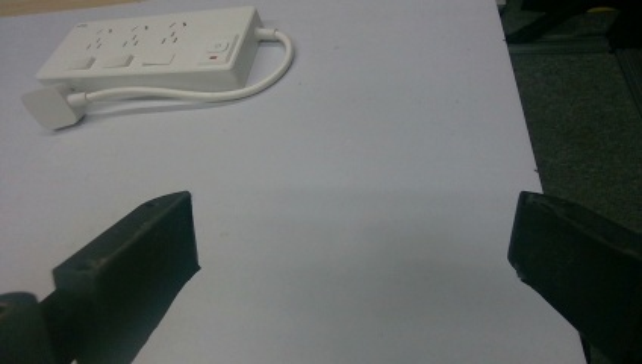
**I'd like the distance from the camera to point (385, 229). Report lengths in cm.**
20.0 centimeters.

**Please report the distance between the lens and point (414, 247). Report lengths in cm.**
It's 19.1 centimeters away.

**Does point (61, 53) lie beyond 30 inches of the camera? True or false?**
False.

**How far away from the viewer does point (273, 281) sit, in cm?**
Estimated at 19.5 centimeters.

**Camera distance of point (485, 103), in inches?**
Point (485, 103) sits about 9.2 inches away.

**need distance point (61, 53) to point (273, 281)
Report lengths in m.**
Around 0.330 meters.

